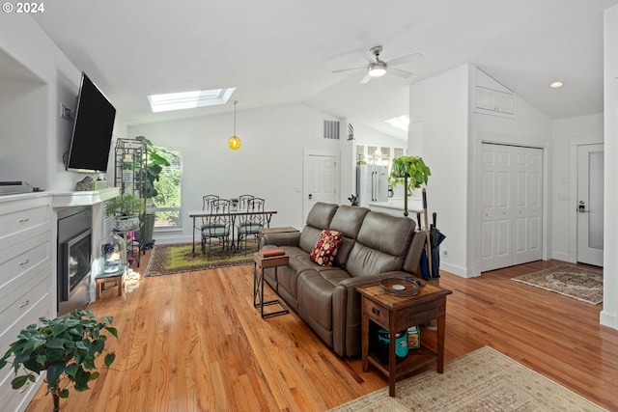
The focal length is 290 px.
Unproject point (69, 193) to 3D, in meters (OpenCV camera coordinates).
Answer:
(-1.98, -0.10, 2.38)

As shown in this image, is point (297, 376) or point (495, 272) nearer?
point (297, 376)

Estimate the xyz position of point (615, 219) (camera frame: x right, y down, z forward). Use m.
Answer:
(2.98, 0.13, 2.80)

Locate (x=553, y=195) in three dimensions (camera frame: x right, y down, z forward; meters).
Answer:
(4.44, -0.19, 5.23)

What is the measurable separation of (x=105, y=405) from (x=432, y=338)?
247cm

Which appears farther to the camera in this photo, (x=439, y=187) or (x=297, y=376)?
(x=439, y=187)

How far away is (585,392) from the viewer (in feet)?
6.24

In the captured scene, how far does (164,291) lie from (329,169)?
535cm

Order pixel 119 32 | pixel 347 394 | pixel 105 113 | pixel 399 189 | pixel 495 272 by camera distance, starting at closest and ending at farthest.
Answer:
pixel 347 394
pixel 119 32
pixel 105 113
pixel 495 272
pixel 399 189

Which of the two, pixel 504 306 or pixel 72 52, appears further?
pixel 504 306

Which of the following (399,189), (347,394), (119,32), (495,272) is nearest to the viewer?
(347,394)

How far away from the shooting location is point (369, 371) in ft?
6.91

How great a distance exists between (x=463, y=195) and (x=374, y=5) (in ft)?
9.25

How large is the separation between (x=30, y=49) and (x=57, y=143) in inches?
31.2

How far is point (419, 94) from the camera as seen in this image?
16.2 ft

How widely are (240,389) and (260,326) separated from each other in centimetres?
84

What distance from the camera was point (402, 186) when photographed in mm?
6578

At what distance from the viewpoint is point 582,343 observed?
2492mm

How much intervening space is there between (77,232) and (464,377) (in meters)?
3.67

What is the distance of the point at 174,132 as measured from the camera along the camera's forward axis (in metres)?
6.34

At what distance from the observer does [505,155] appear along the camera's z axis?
15.1ft

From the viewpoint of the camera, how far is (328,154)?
25.9 ft

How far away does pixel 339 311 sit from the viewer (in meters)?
2.18
